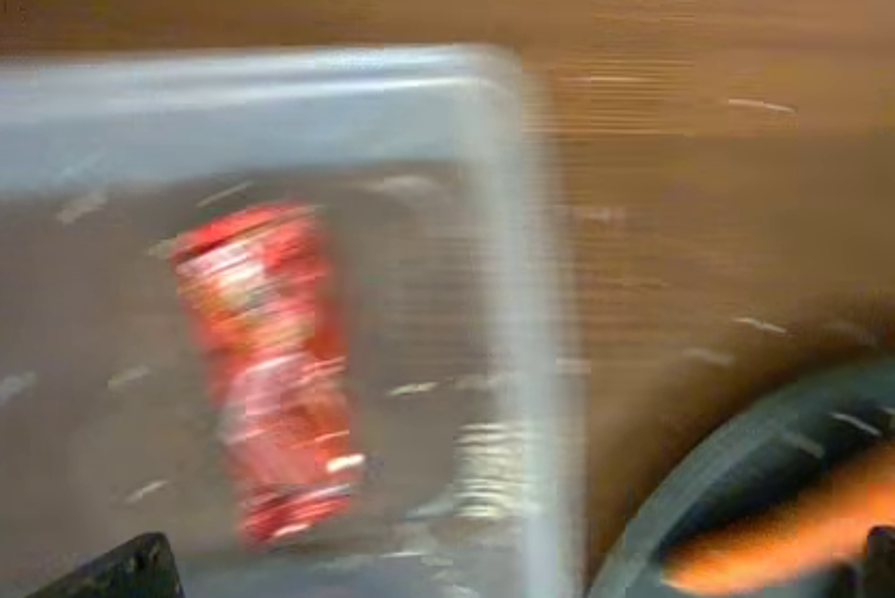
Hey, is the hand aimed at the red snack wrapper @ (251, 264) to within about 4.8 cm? No
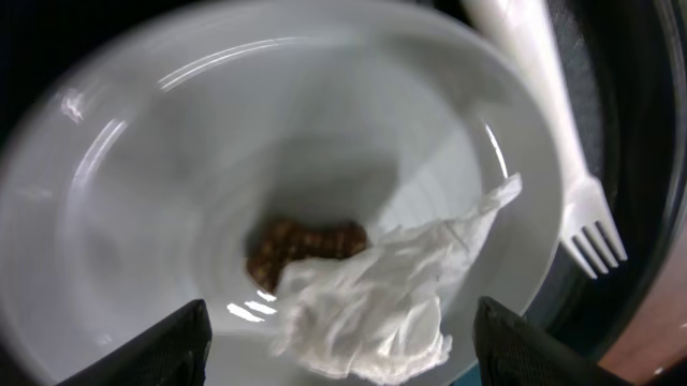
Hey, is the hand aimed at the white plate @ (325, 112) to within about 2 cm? No
